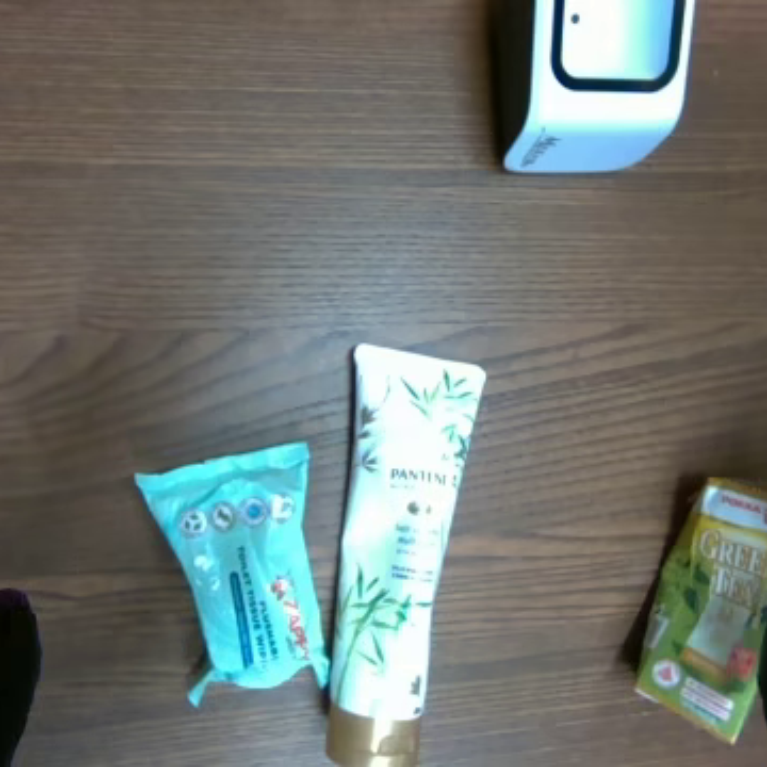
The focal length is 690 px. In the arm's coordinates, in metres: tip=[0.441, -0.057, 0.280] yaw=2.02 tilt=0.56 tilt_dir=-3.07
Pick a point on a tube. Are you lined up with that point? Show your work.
Tube: at (416, 390)
Spot straight below the gripper: (267, 480)
Error right in the picture ≈ 0.078 m
Error up in the picture ≈ 0.048 m
Picture right, in the arm's axes = (cos(yaw), sin(yaw)) = (cos(2.02), sin(2.02)) = (-0.434, 0.901)
Picture up, in the arm's axes = (-sin(yaw), cos(yaw)) = (-0.901, -0.434)
Move = error right × picture right + error up × picture up = 0.078 × (-0.434, 0.901) + 0.048 × (-0.901, -0.434) = (-0.077, 0.049) m
Target = tip + move = (0.441, -0.057) + (-0.077, 0.049) = (0.364, -0.008) m
Distance to move = √((-0.077)² + 0.049²) = 0.091 m
Lined up (within 0.02 m)? 0.091 ≥ 0.02, so no
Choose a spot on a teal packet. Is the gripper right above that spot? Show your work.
Teal packet: at (226, 501)
Spot straight below the gripper: (267, 480)
Error right in the picture ≈ -0.020 m
Error up in the picture ≈ -0.009 m
Picture right, in the arm's axes = (cos(yaw), sin(yaw)) = (cos(2.02), sin(2.02)) = (-0.434, 0.901)
Picture up, in the arm's axes = (-sin(yaw), cos(yaw)) = (-0.901, -0.434)
Move = error right × picture right + error up × picture up = -0.020 × (-0.434, 0.901) + (-0.009) × (-0.901, -0.434) = (0.017, -0.014) m
Target = tip + move = (0.441, -0.057) + (0.017, -0.014) = (0.458, -0.071) m
Distance to move = √(0.017² + (-0.014)²) = 0.022 m
Lined up (within 0.02 m)? 0.022 ≥ 0.02, so no
